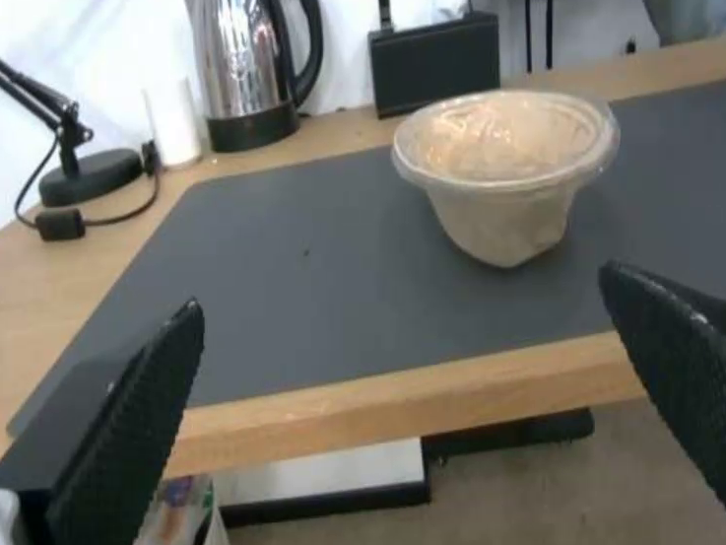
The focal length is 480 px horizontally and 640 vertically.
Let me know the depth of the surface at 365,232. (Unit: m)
0.404 m
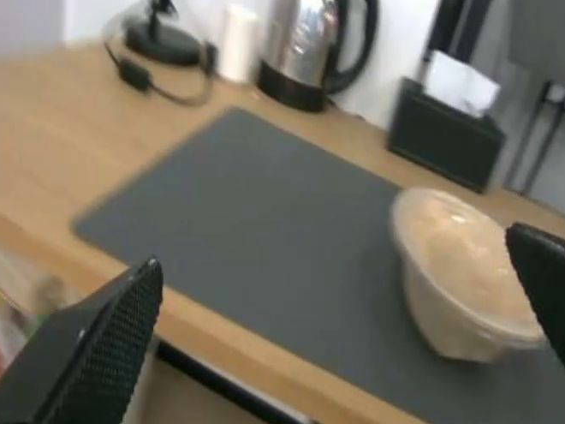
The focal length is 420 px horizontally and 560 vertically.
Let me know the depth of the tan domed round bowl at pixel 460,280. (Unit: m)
0.413 m
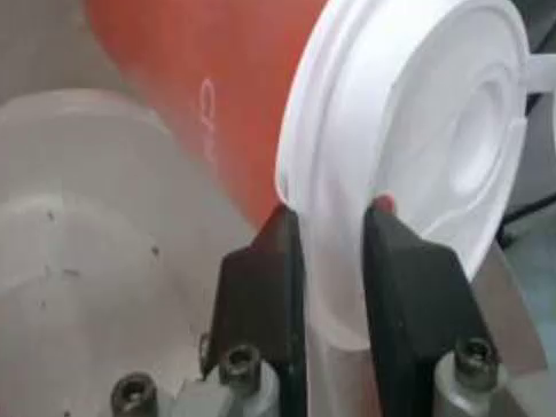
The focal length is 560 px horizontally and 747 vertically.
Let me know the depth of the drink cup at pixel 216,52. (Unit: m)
0.172 m
